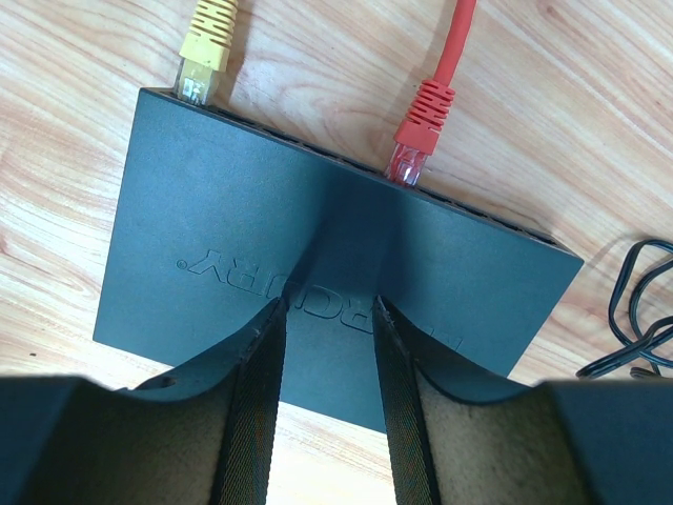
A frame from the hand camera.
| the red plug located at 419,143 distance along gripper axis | 1.3 inches. |
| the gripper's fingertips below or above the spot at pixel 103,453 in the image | Above. |
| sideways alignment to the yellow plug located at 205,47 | 1.5 inches to the left. |
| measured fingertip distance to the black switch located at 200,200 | 2.3 inches. |
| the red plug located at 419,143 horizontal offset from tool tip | 1.2 inches to the right. |
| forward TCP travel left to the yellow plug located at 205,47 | 1.9 inches. |
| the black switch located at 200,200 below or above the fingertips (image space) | Above. |
